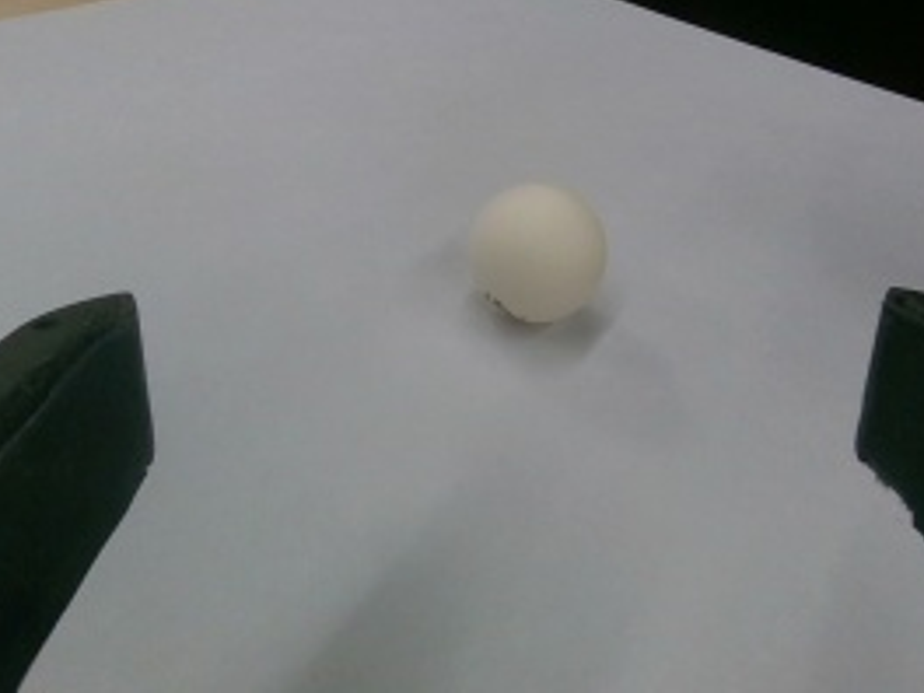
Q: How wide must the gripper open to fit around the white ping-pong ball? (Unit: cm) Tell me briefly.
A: That'd be about 4 cm.
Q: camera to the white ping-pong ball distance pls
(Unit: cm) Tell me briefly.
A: Its depth is about 20 cm.
